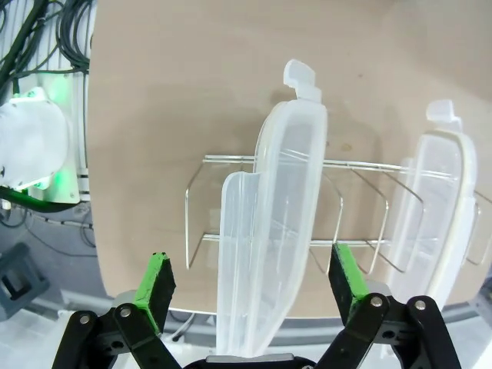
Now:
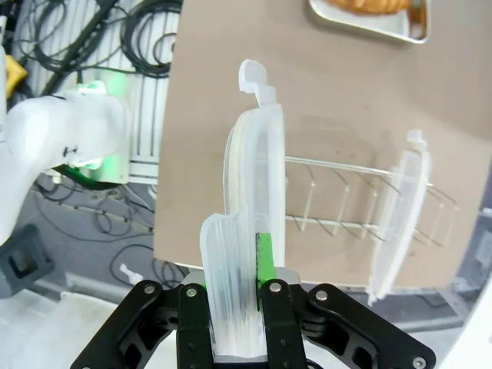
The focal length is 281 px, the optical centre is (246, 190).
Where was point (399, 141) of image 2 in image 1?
[411, 121]
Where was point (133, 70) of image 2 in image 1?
[71, 69]
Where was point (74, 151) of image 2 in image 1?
[2, 173]
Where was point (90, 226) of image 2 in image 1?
[79, 241]
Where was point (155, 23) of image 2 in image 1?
[93, 11]
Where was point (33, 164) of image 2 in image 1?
out of view
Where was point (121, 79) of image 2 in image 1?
[62, 81]
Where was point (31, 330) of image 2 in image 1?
[31, 351]
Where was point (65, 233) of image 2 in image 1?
[55, 249]
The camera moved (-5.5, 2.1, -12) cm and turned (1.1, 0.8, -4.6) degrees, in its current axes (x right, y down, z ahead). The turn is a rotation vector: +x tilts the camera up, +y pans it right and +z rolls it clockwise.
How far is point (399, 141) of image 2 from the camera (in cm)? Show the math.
Match in image 1: (411, 121)
Lens distortion: too large to triangulate
Depth by eye ≈ 39.1 cm
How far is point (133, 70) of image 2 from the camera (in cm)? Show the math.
Match in image 1: (71, 69)
Lens distortion: too large to triangulate
Depth by eye ≈ 50.1 cm
